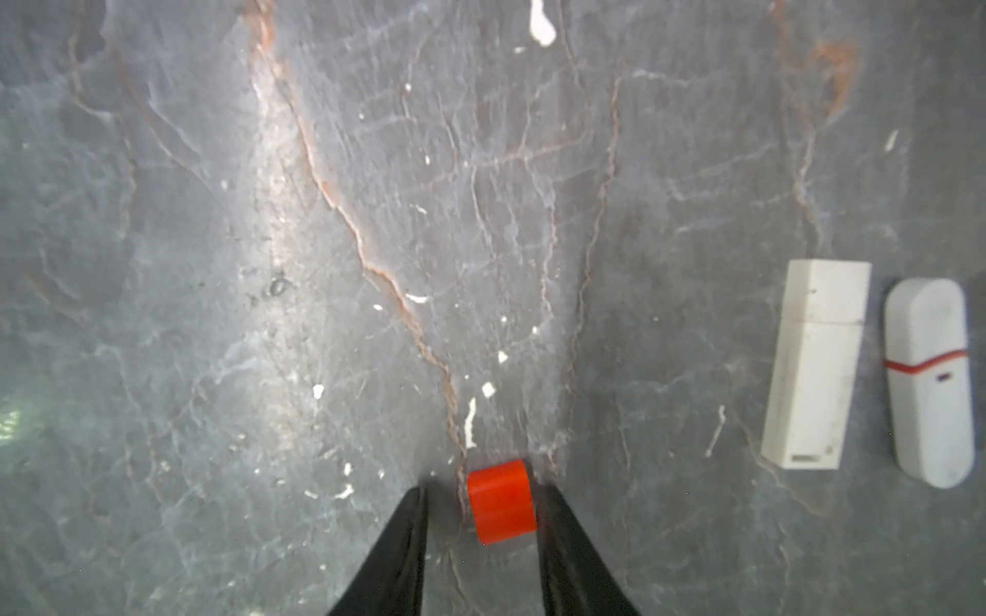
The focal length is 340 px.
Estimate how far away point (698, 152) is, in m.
0.093
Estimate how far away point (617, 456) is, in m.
0.101
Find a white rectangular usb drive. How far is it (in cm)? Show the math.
Pixel: (823, 309)
Endpoints: (800, 468), (830, 260)
Size in pixels = √((830 - 800)² + (468 - 260)²) = 210 px
Real size ≈ 5.5 cm
Depth = focal length · real size / size in pixels = 340 · 5.5 / 210 = 8.9 cm
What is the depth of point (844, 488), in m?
0.110
